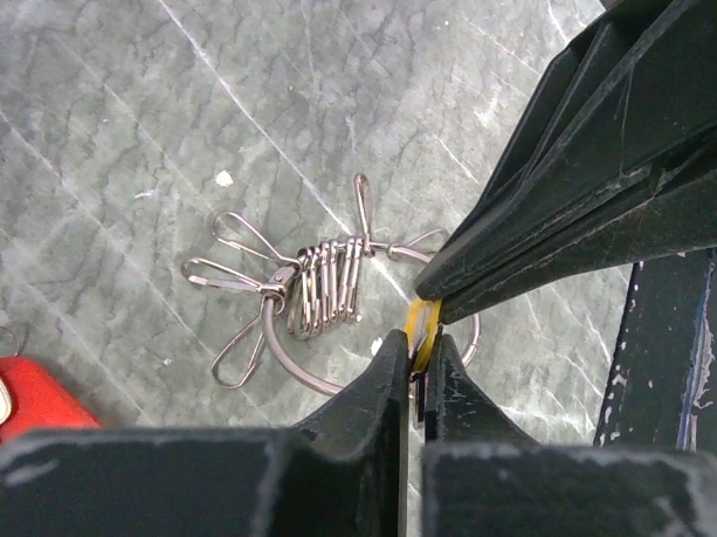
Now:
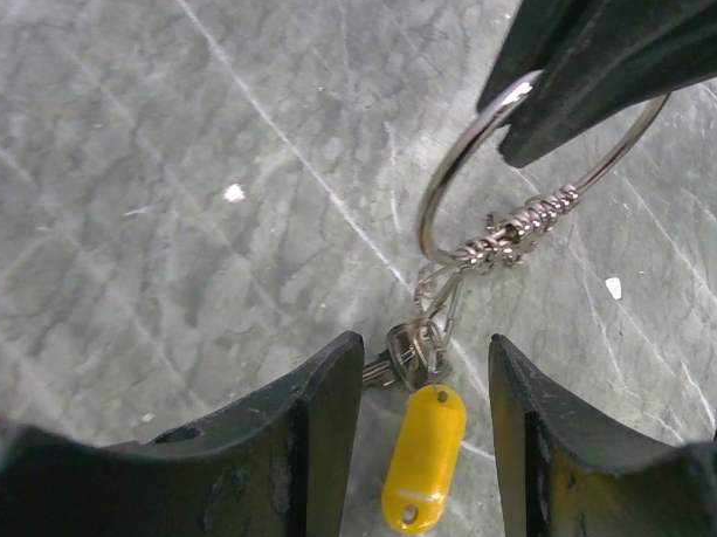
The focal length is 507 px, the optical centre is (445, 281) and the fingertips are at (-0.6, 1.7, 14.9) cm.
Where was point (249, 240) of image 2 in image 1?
[239, 218]
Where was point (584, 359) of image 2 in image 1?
[509, 312]
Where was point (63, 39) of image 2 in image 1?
[67, 42]
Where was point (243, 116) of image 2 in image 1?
[227, 112]
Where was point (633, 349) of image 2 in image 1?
[548, 304]
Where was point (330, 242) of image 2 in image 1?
[305, 219]
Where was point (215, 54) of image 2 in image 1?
[199, 56]
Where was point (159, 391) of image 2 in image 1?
[175, 340]
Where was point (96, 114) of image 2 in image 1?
[102, 109]
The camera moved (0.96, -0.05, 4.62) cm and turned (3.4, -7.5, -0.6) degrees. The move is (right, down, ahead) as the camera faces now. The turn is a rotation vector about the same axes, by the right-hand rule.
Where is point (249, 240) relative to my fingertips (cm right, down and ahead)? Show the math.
Same point in image 1: (239, 218)
Lens distortion: small
Corrected for the turn = (239, 218) rotated by (-3.4, 7.5, 0.6) degrees = (314, 249)
Parallax in x = 314 - 249 = 65 px
Pixels from centre = 314 - 445 = -131 px
Depth = (focal length * move right - pixels from centre * move ahead) / parallax = (507 * 0.96 - (-131) * 4.62) / 65 = (486.72 - (-605.22)) / 65 = 1091.94 / 65 = 16.8 cm
Right of the camera = (x - centre x) * depth / focal length = (249 - 445) * 16.8 / 507 = -6.5 cm
Down from the camera = (y - centre y) * depth / focal length = (240 - 281) * 16.8 / 507 = -1.4 cm
From the fingertips = (right, down, depth) - fingertips = (-6.5, -1.4, 16.8) - (-0.6, 1.7, 14.9) = (-5.9, -3.1, 1.9) cm
Between the fingers? no
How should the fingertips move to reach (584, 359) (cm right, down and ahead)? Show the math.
Same point in image 1: (509, 312)
Lens distortion: small, but there's too little parallax to triangulate reliably
Depth by eye ~ 20.8 cm
Right of the camera = (x - centre x) * depth / focal length = (584 - 445) * 20.8 / 507 = 5.7 cm
Down from the camera = (y - centre y) * depth / focal length = (359 - 281) * 20.8 / 507 = 3.2 cm
From the fingertips = (right, down, depth) - fingertips = (5.7, 3.2, 20.8) - (-0.6, 1.7, 14.9) = (6.3, 1.5, 5.9) cm
Between the fingers? no
